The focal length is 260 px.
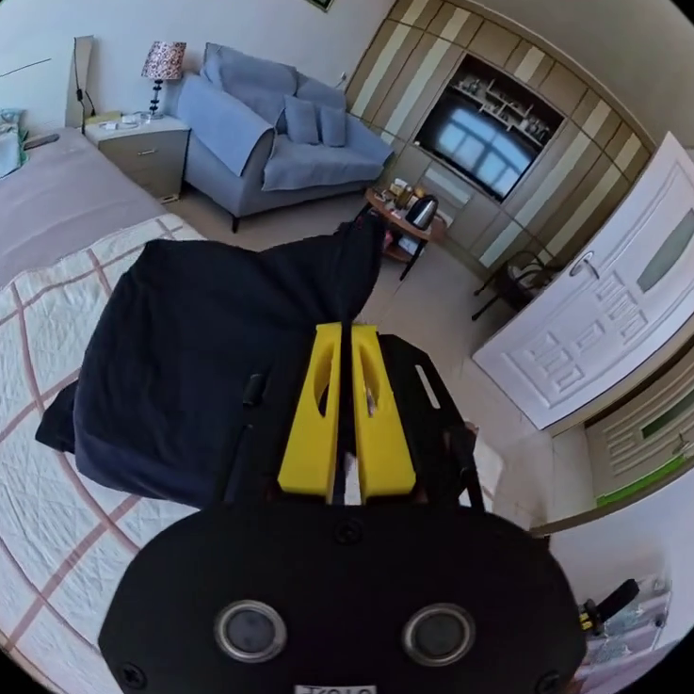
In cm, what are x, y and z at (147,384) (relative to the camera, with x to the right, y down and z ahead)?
(-20.6, 4.2, 22.6)

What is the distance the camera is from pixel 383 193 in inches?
68.17

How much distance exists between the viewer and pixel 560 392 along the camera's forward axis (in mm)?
1490

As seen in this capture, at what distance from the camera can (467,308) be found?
2204mm

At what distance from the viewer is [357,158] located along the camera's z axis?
79.58 inches

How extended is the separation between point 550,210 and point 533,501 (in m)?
2.742

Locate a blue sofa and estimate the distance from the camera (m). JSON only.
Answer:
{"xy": [257, 131], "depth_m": 0.897}

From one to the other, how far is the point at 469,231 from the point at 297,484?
10.488 feet

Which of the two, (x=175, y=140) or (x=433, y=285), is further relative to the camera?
(x=433, y=285)

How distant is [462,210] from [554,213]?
1.053 metres

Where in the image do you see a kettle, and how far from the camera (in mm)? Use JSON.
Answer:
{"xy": [412, 215], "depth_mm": 1551}

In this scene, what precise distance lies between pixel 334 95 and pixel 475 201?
5.981 feet

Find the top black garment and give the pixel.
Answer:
(344, 266)

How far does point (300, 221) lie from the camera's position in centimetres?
169.7

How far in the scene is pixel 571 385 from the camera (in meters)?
1.426

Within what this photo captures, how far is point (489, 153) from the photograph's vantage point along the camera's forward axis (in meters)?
2.109

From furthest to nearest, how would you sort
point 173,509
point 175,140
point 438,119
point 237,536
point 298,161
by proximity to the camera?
point 438,119
point 298,161
point 175,140
point 173,509
point 237,536

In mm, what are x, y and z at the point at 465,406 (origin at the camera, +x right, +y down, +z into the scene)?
(709, 359, 1478)

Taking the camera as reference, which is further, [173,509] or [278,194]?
[278,194]

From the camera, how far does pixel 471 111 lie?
6.260ft

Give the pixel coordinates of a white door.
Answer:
(605,301)
